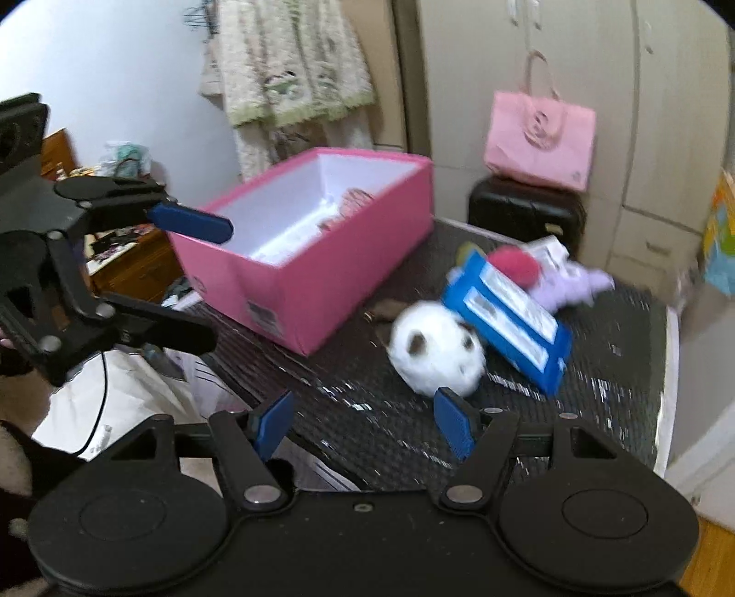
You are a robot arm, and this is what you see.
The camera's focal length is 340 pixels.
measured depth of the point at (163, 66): 101.6 centimetres
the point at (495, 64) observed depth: 79.0 centimetres
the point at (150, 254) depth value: 107.0 centimetres
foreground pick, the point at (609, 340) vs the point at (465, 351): the point at (465, 351)
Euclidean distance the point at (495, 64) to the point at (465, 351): 103.9 centimetres
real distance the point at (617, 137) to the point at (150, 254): 163.5 centimetres
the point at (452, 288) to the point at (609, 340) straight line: 19.7 centimetres
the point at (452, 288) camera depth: 28.4 centimetres
